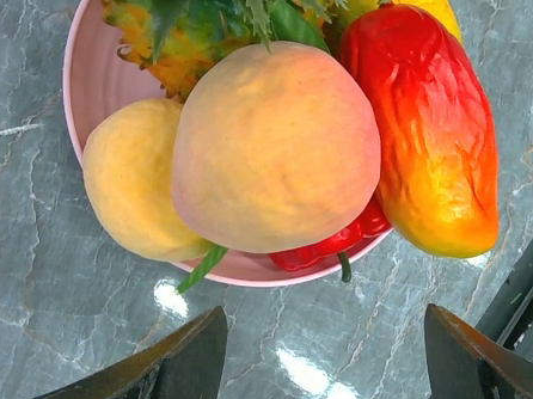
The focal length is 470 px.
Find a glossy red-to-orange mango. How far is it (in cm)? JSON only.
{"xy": [414, 72], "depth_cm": 17.4}
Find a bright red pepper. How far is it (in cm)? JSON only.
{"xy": [372, 222], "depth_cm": 22.7}
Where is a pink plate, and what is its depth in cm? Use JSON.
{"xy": [100, 84], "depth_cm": 24.4}
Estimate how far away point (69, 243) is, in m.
0.260
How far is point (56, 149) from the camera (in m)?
0.254
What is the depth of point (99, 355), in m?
0.271
